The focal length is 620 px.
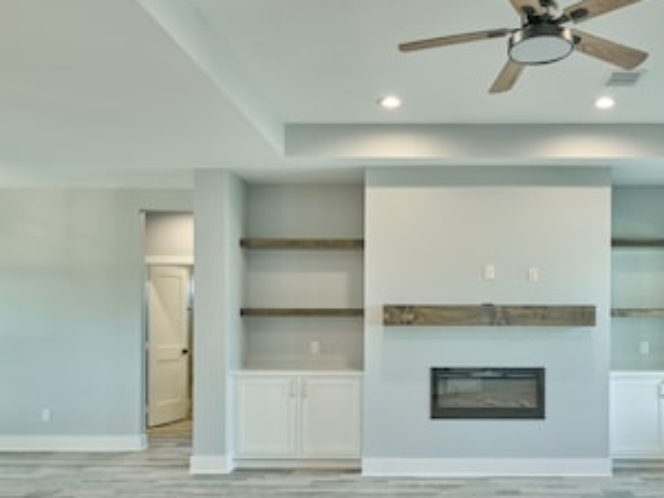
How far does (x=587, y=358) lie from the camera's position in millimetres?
5134

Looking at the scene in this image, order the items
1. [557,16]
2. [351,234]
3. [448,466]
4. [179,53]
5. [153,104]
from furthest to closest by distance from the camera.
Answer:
1. [351,234]
2. [448,466]
3. [153,104]
4. [179,53]
5. [557,16]

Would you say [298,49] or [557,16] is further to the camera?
[298,49]

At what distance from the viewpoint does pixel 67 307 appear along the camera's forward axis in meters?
6.93

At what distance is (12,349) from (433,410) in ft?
14.7

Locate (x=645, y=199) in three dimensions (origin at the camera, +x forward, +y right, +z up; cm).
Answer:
(590, 314, 50)

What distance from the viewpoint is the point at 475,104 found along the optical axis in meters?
4.62

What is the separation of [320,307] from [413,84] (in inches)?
105

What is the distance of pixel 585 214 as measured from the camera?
5.25m

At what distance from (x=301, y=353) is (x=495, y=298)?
2060mm

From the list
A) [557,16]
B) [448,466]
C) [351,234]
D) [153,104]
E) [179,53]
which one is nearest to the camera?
[557,16]

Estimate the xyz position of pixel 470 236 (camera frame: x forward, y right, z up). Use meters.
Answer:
(5.40, 1.25, 0.10)

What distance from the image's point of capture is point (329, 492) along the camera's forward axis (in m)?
4.83

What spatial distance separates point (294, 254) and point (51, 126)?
2.43 meters

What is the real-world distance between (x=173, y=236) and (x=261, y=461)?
345 centimetres

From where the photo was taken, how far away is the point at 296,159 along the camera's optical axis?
5388 millimetres

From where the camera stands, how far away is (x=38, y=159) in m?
5.74

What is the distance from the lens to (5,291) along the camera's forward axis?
7.02 m

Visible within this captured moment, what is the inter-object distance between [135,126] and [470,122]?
98.0 inches

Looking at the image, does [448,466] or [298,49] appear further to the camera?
[448,466]

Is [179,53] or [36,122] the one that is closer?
[179,53]

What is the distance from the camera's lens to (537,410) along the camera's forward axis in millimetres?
5174

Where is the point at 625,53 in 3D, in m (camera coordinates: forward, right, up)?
(2.82, 1.37, 0.90)
